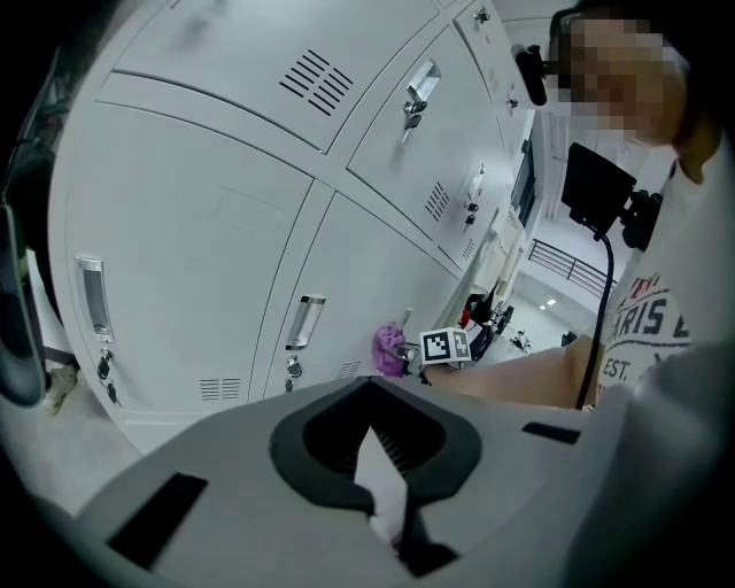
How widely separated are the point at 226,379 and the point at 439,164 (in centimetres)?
53.0

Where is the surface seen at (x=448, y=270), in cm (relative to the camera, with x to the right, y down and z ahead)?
(24.4, -6.7, 50.4)

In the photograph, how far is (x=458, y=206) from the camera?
0.38 meters

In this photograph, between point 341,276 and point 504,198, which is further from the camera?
point 504,198

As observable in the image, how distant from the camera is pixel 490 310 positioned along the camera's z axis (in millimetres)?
1919

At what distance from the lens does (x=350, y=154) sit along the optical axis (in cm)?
18.0

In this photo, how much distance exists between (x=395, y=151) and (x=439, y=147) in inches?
4.57

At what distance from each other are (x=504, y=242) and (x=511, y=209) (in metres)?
0.31

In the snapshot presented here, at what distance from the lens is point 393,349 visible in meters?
0.40

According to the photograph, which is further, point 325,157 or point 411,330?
point 411,330

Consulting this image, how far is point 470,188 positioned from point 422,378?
1.566ft

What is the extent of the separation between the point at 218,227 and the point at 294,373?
0.24 metres

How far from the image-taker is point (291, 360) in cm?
28.2

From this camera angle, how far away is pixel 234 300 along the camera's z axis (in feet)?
0.59

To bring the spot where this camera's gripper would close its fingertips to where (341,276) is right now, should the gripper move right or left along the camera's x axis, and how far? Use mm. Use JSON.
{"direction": "left", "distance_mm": 51}

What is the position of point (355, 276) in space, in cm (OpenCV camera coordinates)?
(-2.3, -2.6, 28.5)

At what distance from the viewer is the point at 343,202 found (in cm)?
21.0

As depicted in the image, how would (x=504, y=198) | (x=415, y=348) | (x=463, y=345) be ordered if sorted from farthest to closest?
(x=504, y=198) → (x=415, y=348) → (x=463, y=345)

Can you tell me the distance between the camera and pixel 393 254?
316 millimetres

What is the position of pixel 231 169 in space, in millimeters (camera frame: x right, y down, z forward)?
(-130, -116, 117)

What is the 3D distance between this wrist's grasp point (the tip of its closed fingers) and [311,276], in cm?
17.0

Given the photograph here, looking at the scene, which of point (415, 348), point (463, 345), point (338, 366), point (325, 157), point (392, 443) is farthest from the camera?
point (338, 366)

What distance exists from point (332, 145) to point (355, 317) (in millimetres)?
281

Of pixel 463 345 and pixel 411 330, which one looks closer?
pixel 463 345

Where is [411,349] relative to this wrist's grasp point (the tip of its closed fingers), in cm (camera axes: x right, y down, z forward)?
(8.5, 7.2, 25.1)

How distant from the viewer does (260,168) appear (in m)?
0.13

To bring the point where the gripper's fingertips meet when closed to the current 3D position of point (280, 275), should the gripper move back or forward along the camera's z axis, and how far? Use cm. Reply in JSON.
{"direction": "forward", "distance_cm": 9.5}
